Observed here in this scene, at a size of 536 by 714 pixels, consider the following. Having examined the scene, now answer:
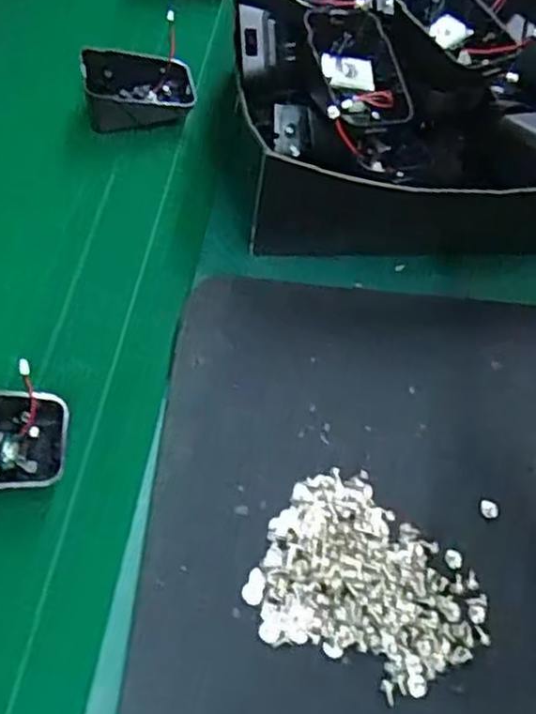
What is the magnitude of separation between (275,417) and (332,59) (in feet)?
0.611

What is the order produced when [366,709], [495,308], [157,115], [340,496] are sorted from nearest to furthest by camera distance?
[366,709] < [340,496] < [495,308] < [157,115]

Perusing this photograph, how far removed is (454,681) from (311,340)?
0.167 meters

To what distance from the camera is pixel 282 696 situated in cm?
29.9

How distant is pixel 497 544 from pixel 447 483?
35 millimetres

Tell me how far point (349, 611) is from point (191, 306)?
166mm

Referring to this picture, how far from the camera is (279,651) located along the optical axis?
1.003ft

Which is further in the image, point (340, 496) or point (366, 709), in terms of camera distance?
point (340, 496)

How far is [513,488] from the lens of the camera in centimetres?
33.9

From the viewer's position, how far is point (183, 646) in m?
0.304

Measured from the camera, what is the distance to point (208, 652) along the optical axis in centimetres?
30.4

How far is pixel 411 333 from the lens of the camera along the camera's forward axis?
375 millimetres

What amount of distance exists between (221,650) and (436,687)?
90 mm

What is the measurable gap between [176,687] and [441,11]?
0.344m

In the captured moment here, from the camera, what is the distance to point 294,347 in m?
0.367

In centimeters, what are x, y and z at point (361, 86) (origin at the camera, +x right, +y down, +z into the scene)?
(4.9, -14.0, 34.4)

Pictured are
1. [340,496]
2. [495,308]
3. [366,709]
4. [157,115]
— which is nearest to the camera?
[366,709]

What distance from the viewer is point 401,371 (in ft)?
1.197

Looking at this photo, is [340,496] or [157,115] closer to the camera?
[340,496]

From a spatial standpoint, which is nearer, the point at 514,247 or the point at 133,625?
the point at 133,625

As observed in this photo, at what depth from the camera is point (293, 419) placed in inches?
13.76

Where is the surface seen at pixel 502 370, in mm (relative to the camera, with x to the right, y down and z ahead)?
(126, 6, 368)

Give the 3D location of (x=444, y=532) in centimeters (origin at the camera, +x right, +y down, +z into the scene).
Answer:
(8.2, 8.0, 32.9)
